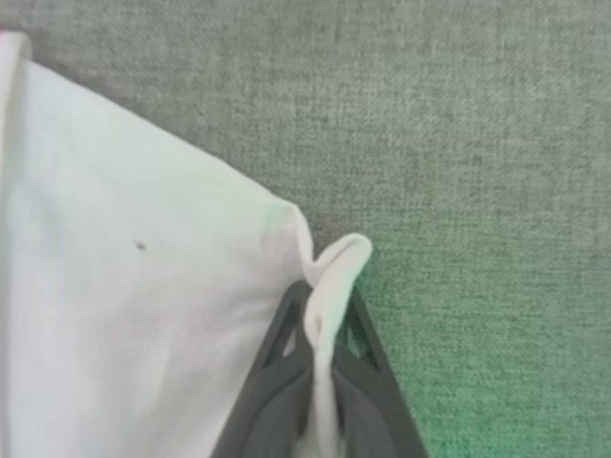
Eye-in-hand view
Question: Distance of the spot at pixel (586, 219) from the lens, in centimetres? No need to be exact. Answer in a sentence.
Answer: Along the camera's viewing axis, the spot at pixel (586, 219) is 11 cm out.

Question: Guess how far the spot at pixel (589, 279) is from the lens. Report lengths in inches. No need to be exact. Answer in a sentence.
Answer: The range from the camera to the spot at pixel (589, 279) is 4 in.

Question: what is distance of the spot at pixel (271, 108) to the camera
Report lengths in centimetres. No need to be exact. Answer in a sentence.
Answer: Along the camera's viewing axis, the spot at pixel (271, 108) is 10 cm out.

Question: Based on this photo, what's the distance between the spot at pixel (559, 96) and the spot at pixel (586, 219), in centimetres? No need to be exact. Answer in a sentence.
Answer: The segment joining the spot at pixel (559, 96) and the spot at pixel (586, 219) has a length of 3 cm.

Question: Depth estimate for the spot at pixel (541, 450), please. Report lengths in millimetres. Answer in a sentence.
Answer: Seen from the camera, the spot at pixel (541, 450) lies at a depth of 106 mm.

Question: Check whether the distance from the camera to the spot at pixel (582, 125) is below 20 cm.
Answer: Yes

